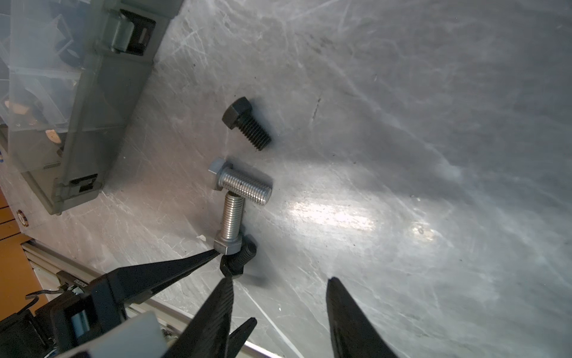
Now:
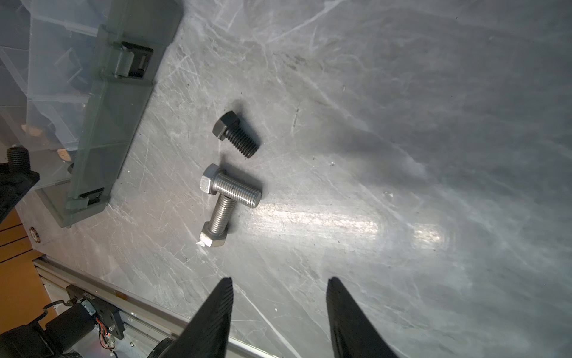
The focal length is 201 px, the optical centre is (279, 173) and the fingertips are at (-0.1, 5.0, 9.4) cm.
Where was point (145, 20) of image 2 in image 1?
out of view
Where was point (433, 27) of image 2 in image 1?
[490, 10]
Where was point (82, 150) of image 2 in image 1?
[73, 133]
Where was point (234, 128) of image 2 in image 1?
[246, 117]
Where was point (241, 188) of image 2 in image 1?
[250, 184]
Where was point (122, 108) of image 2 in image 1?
[119, 88]
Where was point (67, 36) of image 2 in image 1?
[55, 1]
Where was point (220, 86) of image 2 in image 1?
[231, 68]
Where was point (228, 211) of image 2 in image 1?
[237, 211]
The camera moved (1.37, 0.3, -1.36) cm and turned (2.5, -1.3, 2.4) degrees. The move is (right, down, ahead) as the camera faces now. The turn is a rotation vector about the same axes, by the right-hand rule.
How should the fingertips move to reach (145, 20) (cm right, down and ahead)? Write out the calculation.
Match in image 1: out of view, so can't triangulate
Estimated depth ≈ 14.1 cm
Right of the camera ≈ -9.4 cm
Down from the camera ≈ -10.1 cm
Offset = (right, down, depth) − fingertips = (-9.4, -10.1, 14.1) − (-0.1, 5.0, 9.4) = (-9.3, -15.1, 4.7) cm
Between the fingers? no
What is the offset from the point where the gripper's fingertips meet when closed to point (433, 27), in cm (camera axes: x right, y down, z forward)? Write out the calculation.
Match in image 1: (490, 10)
Lens distortion: small
Without the rotation = (490, 10) rotated by (-2.5, 1.3, -2.4) degrees = (485, 12)
Parallax in x = 485 − 433 = 52 px
Pixels from centre = 485 − 279 = 206 px
Depth = (focal length × move right − pixels from centre × move ahead) / parallax = (201 × 1.37 − 206 × (-1.36)) / 52 = (275.37 − (-280.16)) / 52 = 555.53 / 52 = 10.7 cm
Right of the camera ≈ 8.2 cm
Down from the camera ≈ -7.3 cm
Offset = (right, down, depth) − fingertips = (8.2, -7.3, 10.7) − (-0.1, 5.0, 9.4) = (8.3, -12.3, 1.3) cm
Between the fingers? no
